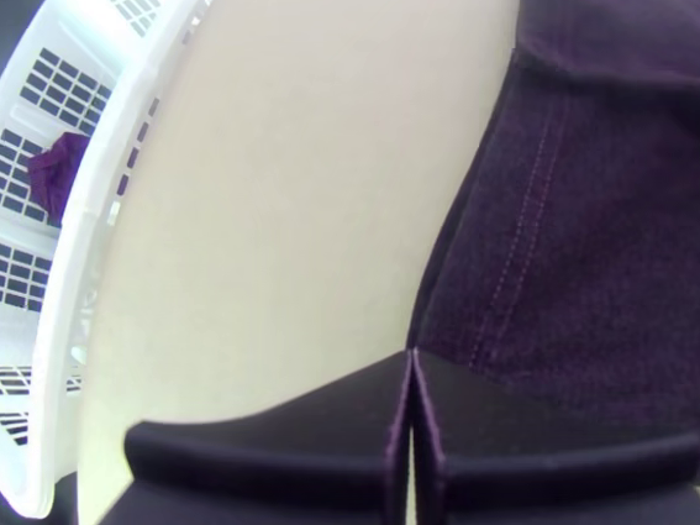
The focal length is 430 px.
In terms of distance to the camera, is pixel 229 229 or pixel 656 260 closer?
pixel 656 260

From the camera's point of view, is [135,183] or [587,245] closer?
[587,245]

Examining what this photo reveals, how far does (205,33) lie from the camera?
0.261 m

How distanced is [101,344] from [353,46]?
0.752 feet

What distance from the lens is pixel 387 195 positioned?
0.638ft

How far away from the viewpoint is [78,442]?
0.217m

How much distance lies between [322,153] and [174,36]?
0.514 ft

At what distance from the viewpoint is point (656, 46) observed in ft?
0.524

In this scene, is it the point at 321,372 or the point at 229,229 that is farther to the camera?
the point at 229,229

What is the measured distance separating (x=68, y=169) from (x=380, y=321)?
1.770 ft

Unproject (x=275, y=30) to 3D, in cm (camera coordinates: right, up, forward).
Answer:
(-5.2, 14.7, 24.1)

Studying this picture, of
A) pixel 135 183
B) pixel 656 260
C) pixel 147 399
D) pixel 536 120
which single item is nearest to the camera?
pixel 656 260

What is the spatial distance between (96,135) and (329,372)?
0.205 metres

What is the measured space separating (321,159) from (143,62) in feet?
0.495

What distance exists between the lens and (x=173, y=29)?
0.248 meters

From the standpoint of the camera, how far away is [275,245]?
20.4 centimetres

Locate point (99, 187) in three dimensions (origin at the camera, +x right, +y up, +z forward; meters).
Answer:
(-0.156, 0.044, 0.227)

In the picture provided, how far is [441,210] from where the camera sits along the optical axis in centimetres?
18.6

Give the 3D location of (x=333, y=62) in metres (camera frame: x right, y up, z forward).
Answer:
(-0.012, 0.112, 0.222)

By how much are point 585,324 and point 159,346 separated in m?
0.207

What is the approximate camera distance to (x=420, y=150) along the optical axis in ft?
0.641

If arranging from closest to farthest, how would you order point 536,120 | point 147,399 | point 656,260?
point 656,260 → point 536,120 → point 147,399

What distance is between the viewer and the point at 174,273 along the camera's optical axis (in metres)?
0.218
